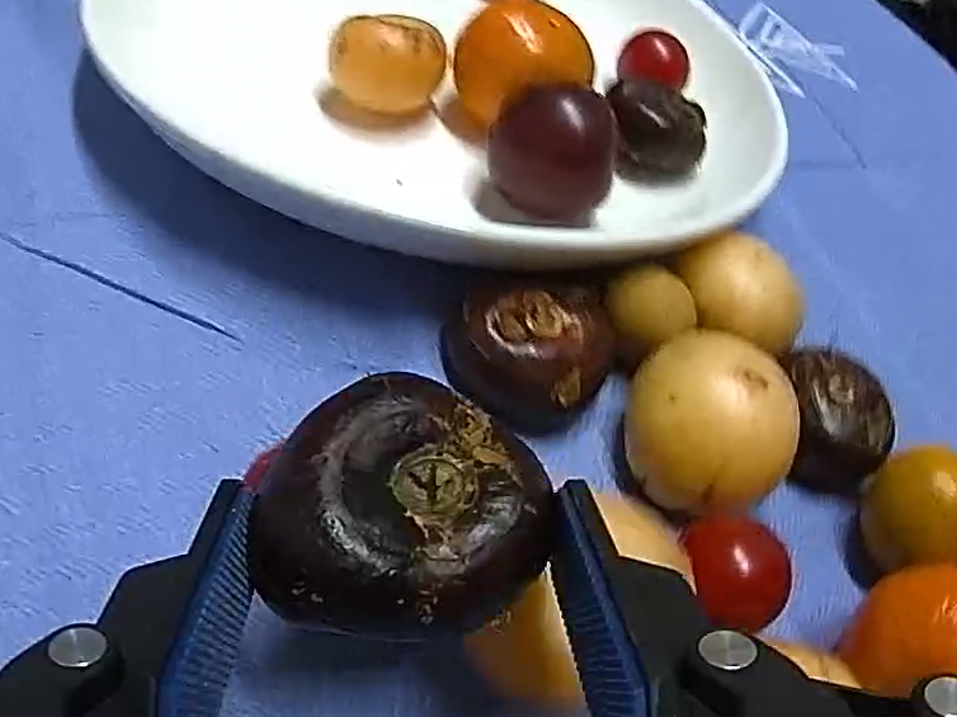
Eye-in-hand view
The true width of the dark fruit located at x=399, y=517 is 44mm.
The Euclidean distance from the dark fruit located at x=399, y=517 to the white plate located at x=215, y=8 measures 239mm.
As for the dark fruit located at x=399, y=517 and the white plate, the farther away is the white plate.
